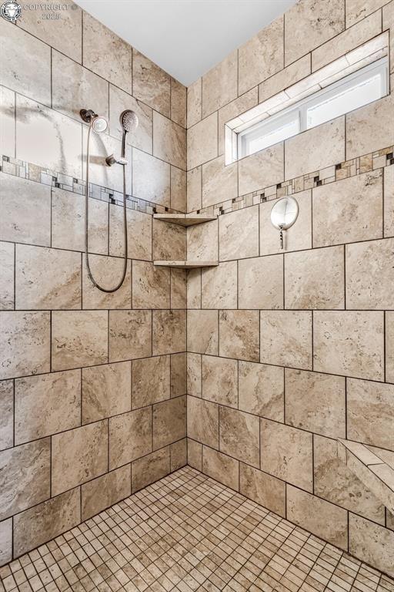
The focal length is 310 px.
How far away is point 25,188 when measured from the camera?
4.83 ft

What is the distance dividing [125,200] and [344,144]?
1.23 metres

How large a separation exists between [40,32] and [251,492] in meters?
2.75

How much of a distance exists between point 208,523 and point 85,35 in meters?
2.77

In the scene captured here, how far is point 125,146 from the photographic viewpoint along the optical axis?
1.93 meters

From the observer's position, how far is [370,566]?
1.37m

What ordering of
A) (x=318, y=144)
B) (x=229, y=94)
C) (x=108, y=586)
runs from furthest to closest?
1. (x=229, y=94)
2. (x=318, y=144)
3. (x=108, y=586)

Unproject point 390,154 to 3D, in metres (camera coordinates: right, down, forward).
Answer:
(0.85, -0.62, 1.36)

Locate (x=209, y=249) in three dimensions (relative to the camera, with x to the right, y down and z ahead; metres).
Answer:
(0.09, -0.32, 2.13)

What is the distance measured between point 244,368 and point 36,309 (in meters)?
1.20

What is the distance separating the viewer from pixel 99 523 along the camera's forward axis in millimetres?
1649

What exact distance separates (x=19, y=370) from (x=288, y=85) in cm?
206

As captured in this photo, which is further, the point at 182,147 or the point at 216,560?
the point at 182,147

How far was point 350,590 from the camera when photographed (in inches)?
49.9

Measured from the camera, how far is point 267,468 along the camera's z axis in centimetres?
176

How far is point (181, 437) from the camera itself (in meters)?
2.21

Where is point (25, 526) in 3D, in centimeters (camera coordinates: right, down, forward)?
(-80, 108, 145)

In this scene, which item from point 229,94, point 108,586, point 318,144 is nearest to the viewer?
point 108,586

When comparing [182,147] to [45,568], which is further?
[182,147]

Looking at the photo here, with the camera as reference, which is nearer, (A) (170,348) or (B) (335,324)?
(B) (335,324)

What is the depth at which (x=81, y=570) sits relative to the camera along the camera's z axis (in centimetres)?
137

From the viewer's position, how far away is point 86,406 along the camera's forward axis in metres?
1.69

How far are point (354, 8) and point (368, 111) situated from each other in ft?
1.74
